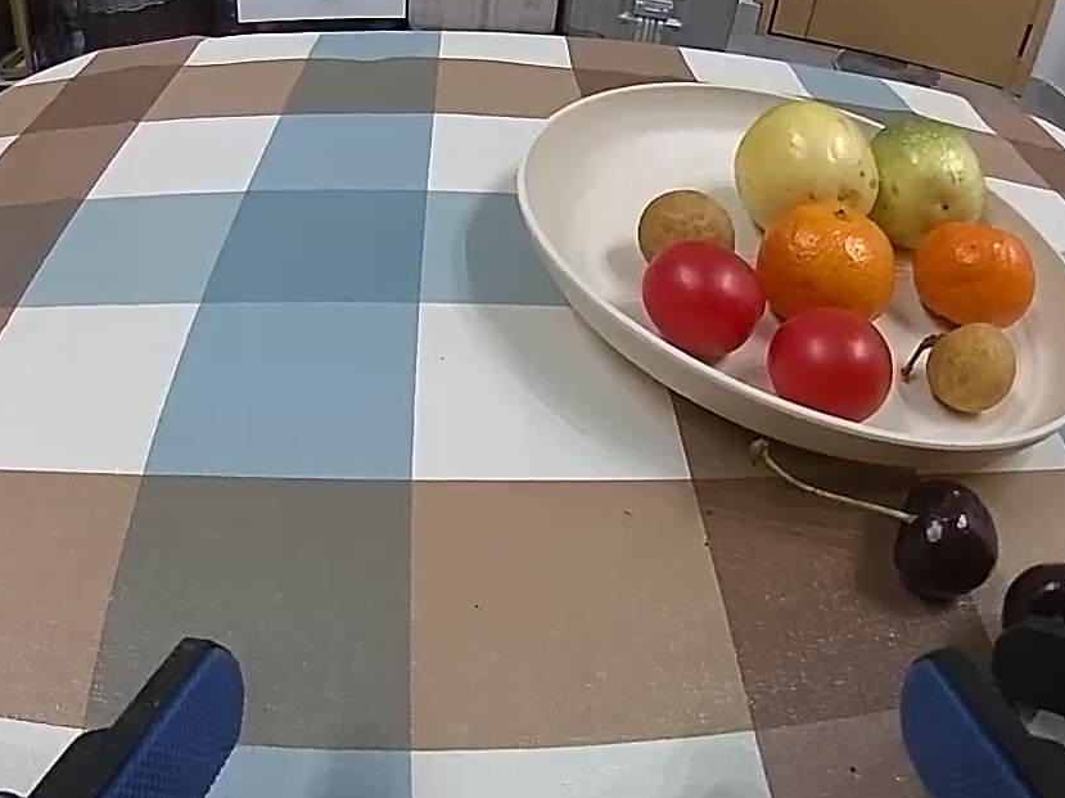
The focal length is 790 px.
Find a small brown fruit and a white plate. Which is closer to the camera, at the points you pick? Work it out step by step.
Small brown fruit: pixel (687, 213), depth ≈ 25.4 cm
White plate: pixel (616, 149), depth ≈ 31.9 cm
Depths: 25.4 < 31.9
Closer to the camera: small brown fruit
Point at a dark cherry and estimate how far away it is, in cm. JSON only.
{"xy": [944, 549], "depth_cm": 18.7}
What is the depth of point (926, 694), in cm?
10.1
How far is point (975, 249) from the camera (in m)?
0.26
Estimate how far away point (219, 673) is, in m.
0.10
